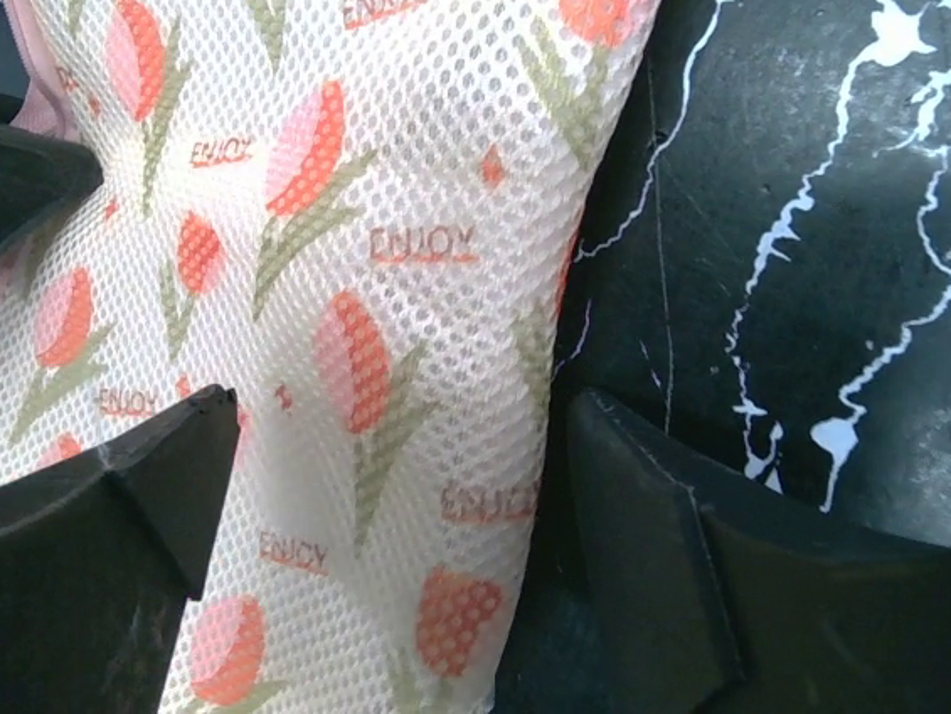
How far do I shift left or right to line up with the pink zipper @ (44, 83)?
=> Left by 0.102 m
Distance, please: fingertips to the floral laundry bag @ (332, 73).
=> About 0.067 m
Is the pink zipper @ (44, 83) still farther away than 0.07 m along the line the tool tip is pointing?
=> Yes
